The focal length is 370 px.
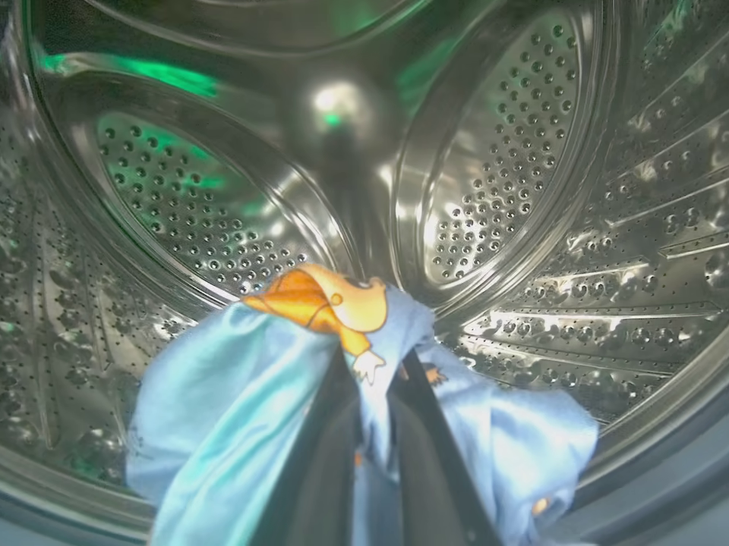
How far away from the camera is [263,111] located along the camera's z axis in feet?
1.021

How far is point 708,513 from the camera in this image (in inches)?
4.55

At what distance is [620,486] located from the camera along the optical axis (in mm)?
148

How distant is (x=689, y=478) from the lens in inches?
5.02

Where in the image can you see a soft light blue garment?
[233, 409]

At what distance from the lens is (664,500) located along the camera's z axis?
0.425 feet

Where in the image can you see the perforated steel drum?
[508, 151]
